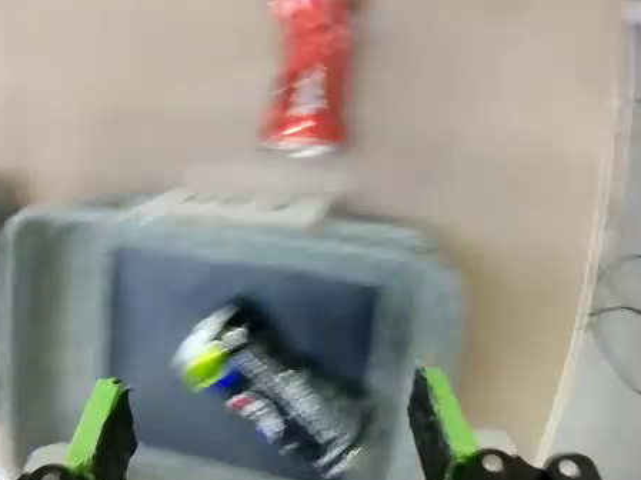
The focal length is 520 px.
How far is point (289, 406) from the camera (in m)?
0.318
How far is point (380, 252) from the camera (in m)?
0.261
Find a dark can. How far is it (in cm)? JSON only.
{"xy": [231, 356], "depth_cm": 31.5}
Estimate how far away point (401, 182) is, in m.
0.333
